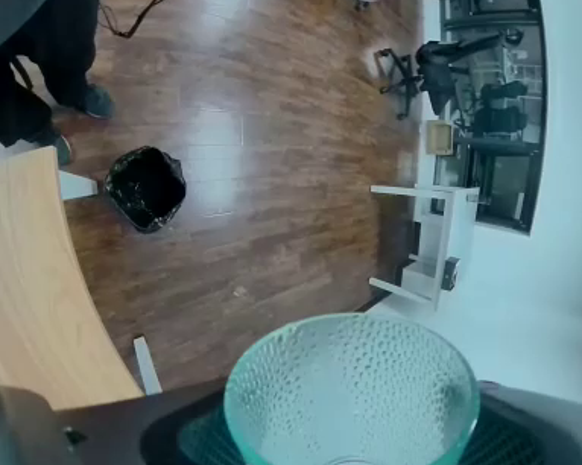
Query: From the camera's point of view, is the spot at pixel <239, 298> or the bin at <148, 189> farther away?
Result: the spot at pixel <239, 298>
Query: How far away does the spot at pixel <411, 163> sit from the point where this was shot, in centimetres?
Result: about 204 centimetres
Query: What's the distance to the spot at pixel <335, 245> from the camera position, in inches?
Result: about 61 inches
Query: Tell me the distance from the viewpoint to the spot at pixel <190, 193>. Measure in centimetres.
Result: about 98 centimetres
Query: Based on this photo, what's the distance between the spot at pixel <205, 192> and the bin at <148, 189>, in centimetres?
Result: about 23 centimetres
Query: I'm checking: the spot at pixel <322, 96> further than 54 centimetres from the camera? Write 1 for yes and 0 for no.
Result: 1
